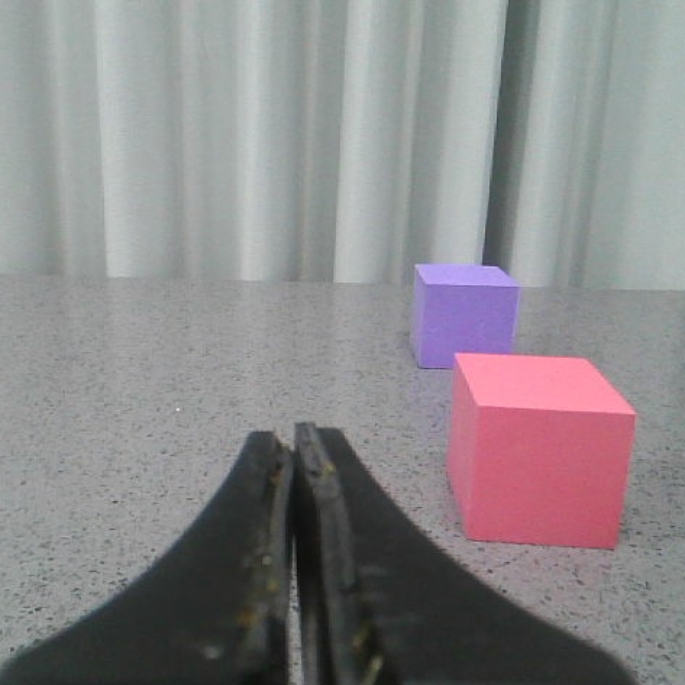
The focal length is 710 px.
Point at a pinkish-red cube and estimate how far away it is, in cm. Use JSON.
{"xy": [542, 430], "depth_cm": 27.7}
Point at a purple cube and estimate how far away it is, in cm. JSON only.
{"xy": [465, 304], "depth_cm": 46.9}
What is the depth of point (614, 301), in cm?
65.8
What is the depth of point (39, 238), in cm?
74.1
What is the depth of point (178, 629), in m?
0.062
